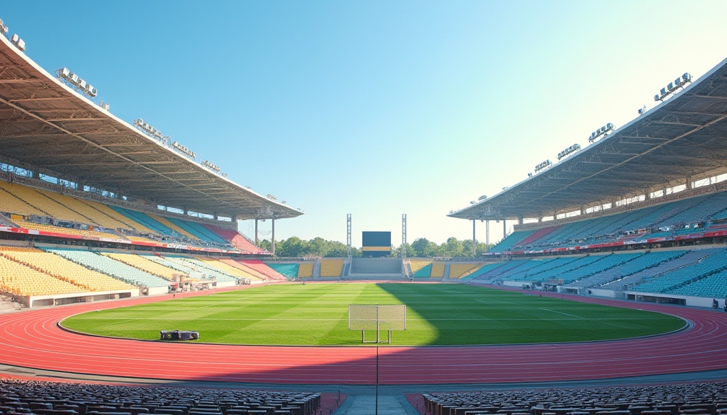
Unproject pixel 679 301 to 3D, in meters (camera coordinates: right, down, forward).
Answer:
(26.54, 7.89, 37.36)

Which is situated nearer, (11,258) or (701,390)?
(701,390)

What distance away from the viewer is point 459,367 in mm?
17685

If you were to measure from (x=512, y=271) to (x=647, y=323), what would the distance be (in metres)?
48.1

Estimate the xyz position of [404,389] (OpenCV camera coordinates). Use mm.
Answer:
(1359, 6003, 15055)

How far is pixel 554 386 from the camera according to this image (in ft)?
48.9

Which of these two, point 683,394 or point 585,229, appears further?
point 585,229

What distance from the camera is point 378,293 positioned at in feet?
169

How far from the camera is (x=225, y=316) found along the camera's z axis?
104ft

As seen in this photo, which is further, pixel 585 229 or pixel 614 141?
pixel 585 229

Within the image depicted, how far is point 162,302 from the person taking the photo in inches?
1636

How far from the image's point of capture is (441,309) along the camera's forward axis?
35.8 metres

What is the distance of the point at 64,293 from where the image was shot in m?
38.6

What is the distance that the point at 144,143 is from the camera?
146ft

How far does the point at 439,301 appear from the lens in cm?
4243

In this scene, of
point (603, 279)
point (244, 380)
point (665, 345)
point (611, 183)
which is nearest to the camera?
point (244, 380)

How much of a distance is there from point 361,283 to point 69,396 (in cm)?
6858

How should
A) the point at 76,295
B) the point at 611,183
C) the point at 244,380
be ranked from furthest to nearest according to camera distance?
the point at 611,183 > the point at 76,295 > the point at 244,380

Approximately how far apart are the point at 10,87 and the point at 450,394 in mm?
33306

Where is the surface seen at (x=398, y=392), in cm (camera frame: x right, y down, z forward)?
(116, 596, 1474)

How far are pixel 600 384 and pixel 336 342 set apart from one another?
38.8 feet

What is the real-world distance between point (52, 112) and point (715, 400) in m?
42.0

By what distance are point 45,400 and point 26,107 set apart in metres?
33.5
